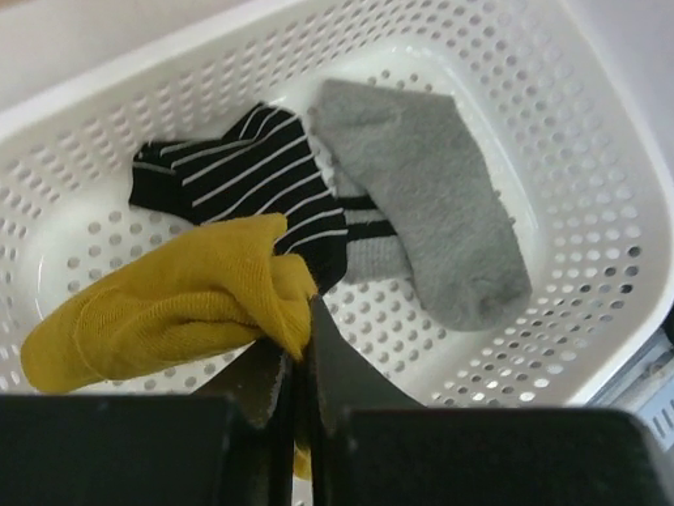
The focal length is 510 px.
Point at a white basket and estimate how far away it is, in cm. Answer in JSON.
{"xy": [17, 220], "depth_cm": 22.8}
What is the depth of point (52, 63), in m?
0.27
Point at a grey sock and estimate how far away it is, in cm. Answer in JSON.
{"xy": [404, 145], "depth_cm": 31.5}
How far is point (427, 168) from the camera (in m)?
0.31
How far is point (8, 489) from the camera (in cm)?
3.1
